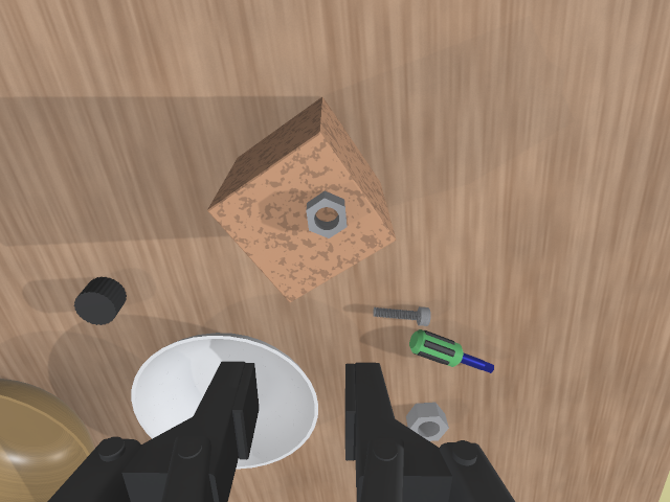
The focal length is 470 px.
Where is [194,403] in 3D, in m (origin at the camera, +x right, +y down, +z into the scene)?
(-0.128, 0.138, 0.423)

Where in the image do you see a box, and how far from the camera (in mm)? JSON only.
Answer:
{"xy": [284, 194], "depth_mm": 236}

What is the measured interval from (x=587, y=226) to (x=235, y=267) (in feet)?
0.88

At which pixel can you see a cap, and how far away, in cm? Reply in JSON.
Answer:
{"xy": [101, 300], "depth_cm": 35.0}

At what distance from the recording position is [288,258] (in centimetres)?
25.4

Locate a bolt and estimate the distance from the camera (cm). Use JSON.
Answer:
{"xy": [409, 315], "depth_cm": 37.3}

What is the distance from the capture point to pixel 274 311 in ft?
1.25

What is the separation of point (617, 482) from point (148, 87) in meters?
0.58

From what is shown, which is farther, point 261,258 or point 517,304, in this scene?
point 517,304

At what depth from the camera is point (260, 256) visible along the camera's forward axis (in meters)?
0.25

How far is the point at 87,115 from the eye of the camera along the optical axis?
306mm

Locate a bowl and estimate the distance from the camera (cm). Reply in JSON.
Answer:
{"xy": [191, 373], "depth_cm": 40.9}

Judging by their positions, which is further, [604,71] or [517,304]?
[517,304]

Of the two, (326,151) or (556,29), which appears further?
(556,29)

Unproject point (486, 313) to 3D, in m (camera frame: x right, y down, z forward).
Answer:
(0.125, 0.051, 0.385)

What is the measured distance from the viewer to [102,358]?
40.5 centimetres

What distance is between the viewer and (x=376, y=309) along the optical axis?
0.37 m

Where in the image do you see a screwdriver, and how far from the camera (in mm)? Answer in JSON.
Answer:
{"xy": [444, 350], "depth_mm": 378}

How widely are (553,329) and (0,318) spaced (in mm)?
460

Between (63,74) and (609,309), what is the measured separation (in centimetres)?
43.8

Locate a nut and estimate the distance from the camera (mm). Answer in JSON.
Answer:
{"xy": [322, 225], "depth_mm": 238}

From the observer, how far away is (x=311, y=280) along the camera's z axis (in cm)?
26.1

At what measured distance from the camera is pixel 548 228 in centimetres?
34.9
